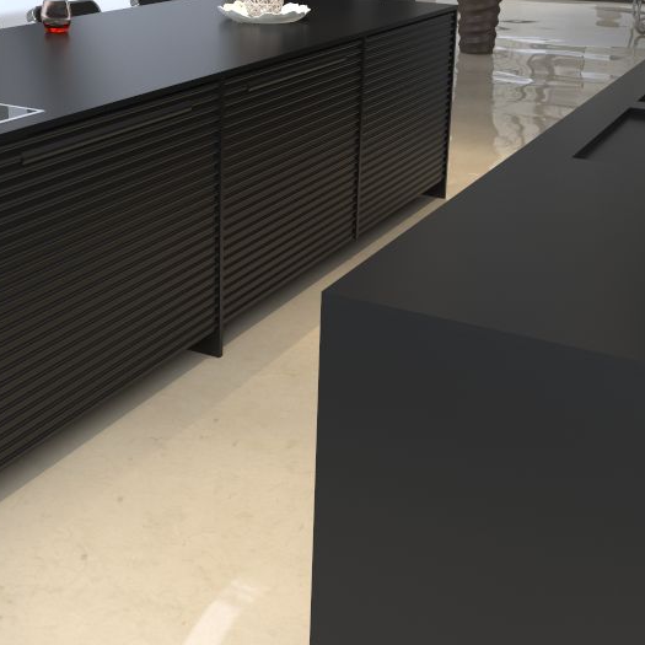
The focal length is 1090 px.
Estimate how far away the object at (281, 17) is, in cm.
402.3
